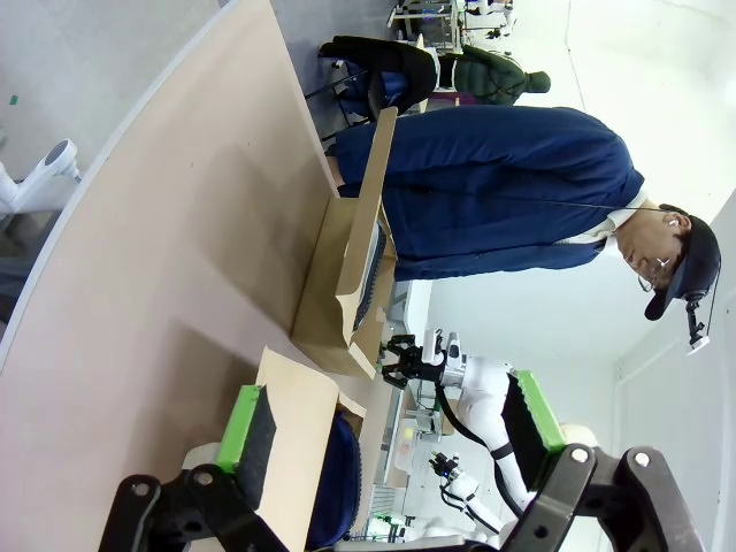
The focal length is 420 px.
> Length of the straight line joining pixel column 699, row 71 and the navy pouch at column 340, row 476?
160.6 in
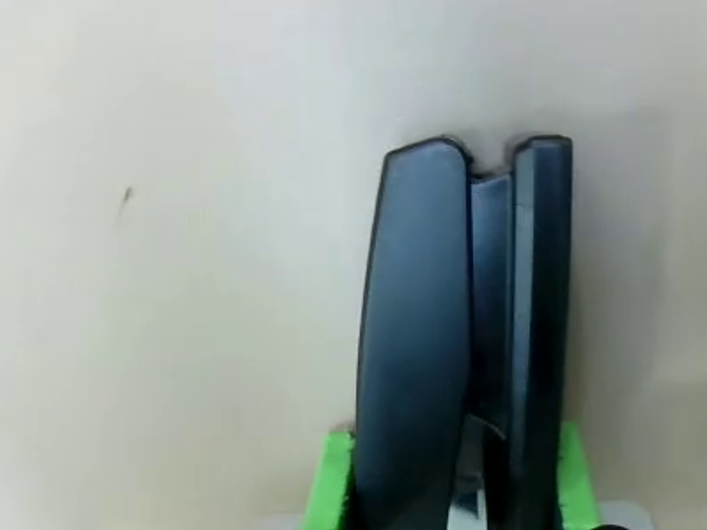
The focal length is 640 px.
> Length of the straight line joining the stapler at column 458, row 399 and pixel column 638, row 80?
3.0 in
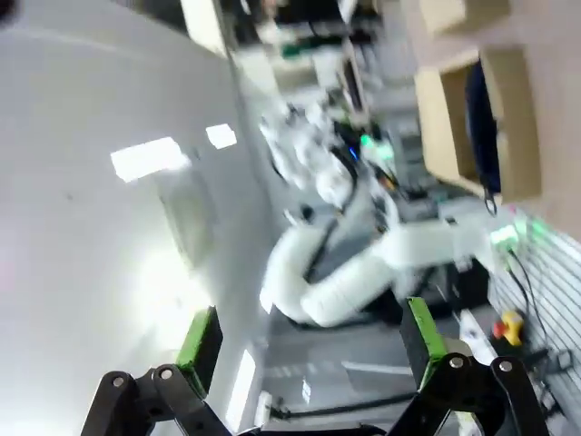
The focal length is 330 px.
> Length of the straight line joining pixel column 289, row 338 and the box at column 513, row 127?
158.2 in
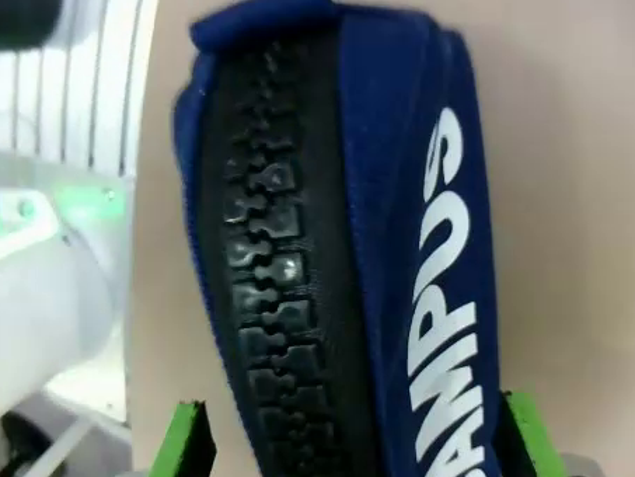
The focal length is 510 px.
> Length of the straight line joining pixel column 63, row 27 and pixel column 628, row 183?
14.8 in
